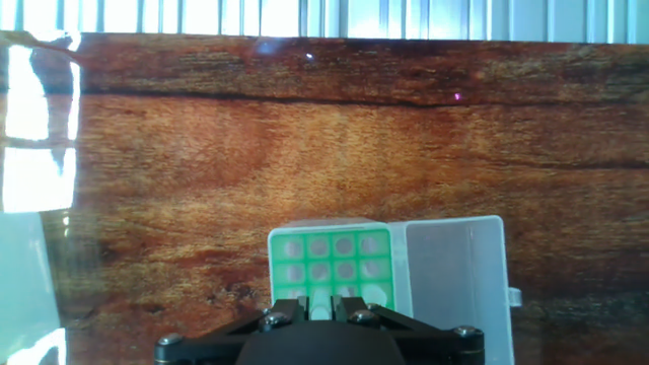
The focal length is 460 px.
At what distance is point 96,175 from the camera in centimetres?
45.0

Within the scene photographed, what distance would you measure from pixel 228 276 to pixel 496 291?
0.246 m

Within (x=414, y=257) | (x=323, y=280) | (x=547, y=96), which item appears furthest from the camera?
(x=547, y=96)

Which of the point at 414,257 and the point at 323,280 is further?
the point at 414,257

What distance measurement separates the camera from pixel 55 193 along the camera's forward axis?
1.475 feet

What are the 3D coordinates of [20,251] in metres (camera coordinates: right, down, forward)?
(-0.296, 0.071, 0.443)

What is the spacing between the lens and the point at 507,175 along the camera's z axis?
0.452 meters

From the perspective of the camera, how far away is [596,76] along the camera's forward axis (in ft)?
1.489

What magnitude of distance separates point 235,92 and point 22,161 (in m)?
0.218

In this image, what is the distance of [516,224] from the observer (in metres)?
0.451

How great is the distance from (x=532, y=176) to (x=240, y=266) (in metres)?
0.300

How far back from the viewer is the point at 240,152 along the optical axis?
45.1 cm

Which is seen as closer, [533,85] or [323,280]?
[323,280]

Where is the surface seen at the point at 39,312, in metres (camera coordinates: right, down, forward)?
(-0.279, 0.130, 0.444)

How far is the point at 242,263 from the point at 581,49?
39.5cm

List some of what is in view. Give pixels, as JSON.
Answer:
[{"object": "clear lid", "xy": [457, 274]}]

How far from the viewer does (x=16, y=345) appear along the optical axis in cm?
44.7

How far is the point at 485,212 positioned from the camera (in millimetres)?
452
